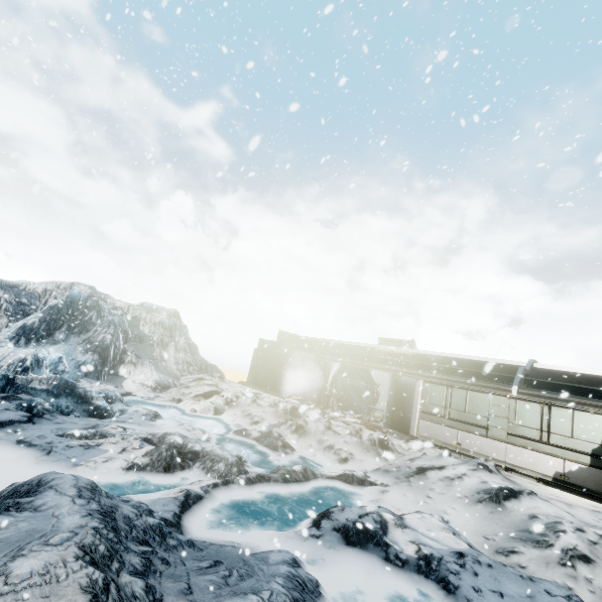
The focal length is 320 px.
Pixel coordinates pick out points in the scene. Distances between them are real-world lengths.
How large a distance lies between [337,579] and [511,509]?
5.97 metres

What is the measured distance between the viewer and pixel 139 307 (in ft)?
86.7

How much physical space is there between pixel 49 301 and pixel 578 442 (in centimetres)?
3082

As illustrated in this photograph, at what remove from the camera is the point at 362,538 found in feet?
21.4

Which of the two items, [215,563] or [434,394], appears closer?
[215,563]

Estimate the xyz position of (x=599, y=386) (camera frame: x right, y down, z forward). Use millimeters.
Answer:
(12029, 3470, 12571)

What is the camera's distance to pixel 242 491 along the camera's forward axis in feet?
26.5

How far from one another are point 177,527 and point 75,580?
3.80 meters

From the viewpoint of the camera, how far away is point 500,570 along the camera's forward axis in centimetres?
629

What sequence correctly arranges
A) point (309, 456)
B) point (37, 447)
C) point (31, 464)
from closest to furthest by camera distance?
point (31, 464)
point (37, 447)
point (309, 456)

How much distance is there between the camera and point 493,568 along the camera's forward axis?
6.30 metres

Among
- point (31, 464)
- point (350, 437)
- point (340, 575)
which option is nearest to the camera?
point (340, 575)

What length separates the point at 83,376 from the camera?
57.8ft

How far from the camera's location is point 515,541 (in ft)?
24.2

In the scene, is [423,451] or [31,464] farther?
[423,451]

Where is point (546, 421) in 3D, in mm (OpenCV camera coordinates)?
(9217, 4562, 11730)

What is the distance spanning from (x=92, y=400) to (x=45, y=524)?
34.7ft

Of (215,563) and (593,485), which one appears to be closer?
(215,563)

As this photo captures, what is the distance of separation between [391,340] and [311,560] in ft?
63.3

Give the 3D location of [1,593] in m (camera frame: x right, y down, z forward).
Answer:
(-2.03, 2.00, 2.21)

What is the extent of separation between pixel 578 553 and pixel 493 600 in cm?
290

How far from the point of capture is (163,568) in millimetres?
3591

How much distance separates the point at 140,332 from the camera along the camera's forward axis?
957 inches
